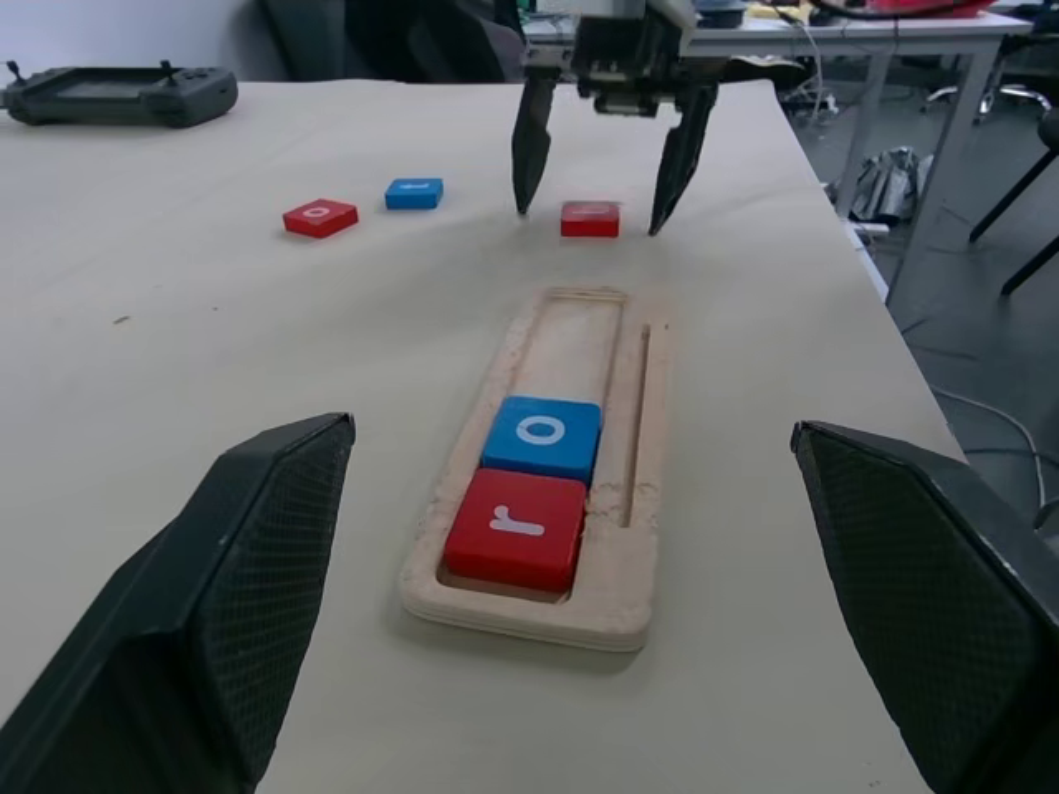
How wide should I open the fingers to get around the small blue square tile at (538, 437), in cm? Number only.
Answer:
2.9
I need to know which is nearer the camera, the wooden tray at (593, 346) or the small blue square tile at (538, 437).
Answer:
small blue square tile
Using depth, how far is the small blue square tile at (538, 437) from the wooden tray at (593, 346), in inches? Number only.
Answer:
2.5
